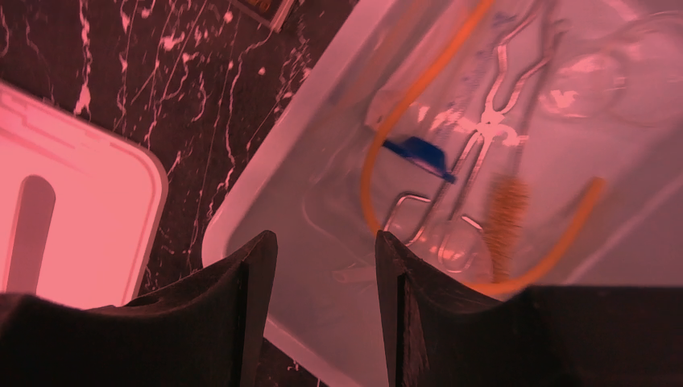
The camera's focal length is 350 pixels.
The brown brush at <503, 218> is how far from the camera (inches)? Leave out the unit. 10.7
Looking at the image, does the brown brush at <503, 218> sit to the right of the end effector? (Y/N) Y
